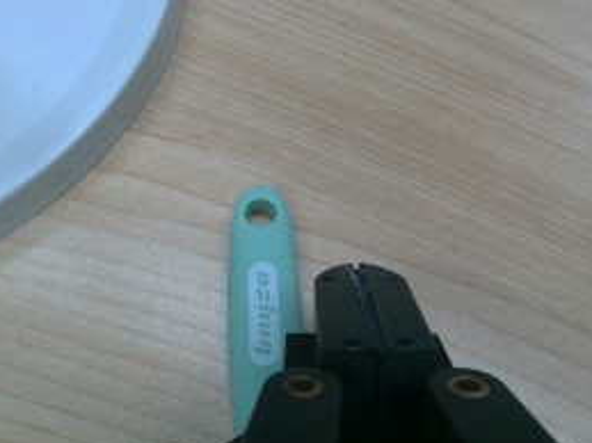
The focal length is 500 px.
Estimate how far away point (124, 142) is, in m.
0.14
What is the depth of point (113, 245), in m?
0.13
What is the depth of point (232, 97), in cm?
14.3
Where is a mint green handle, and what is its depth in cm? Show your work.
Pixel: (261, 309)
Opposite edges: (229, 312), (300, 310)
Size in pixels = sqrt((300 - 229)^2 + (312 - 310)^2) = 71 px
Actual size ≈ 1.7 cm
Depth = focal length * actual size / size in pixels = 500 * 1.7 / 71 = 12.0 cm
